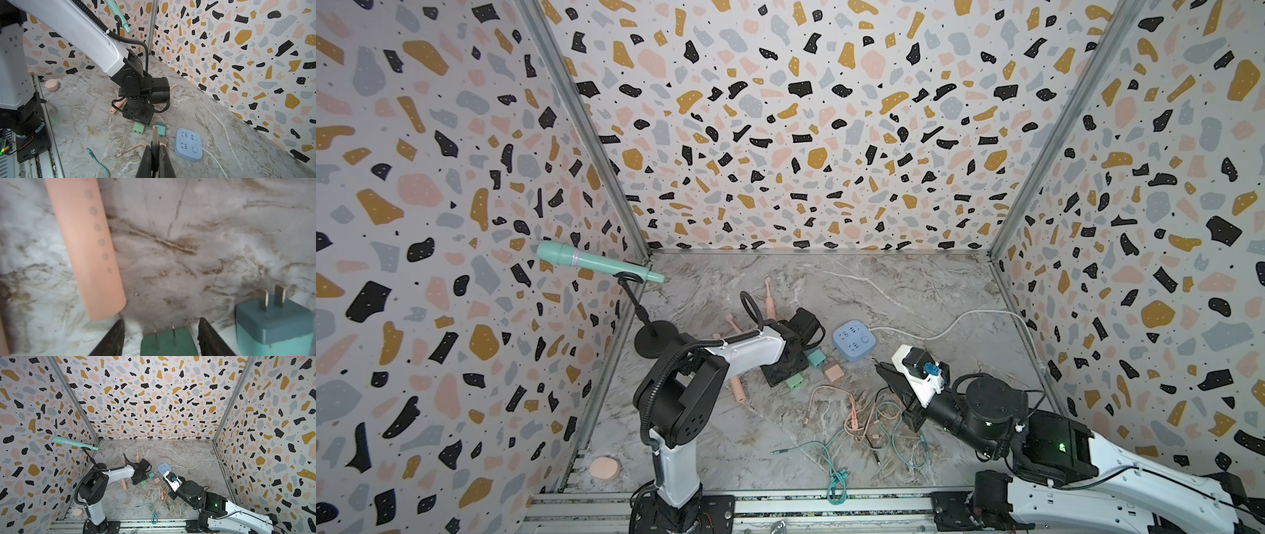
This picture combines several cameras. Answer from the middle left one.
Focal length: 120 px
Q1. the move, not forward, that aims the claw at the teal adapter seen at x=273, y=323 (centimetres)? Format: JSON Count right and up as positive.
A1. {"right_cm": 7.6, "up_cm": 1.7}

Q2. Should you shift left or right to be lined up with the pink electric toothbrush seen at x=84, y=231? Format: JSON
A2. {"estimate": "left"}

Q3. What's the image-vertical offset of the pink electric toothbrush seen at x=84, y=231 from the gripper's line in the wrist camera (centimetres)? Format: JSON Use signs: + is up.
A3. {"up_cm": 7.3}

Q4. How far is the green plug adapter seen at x=168, y=346 from the end effector fingertips (centimetres)? Format: JSON
A4. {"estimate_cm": 1.4}

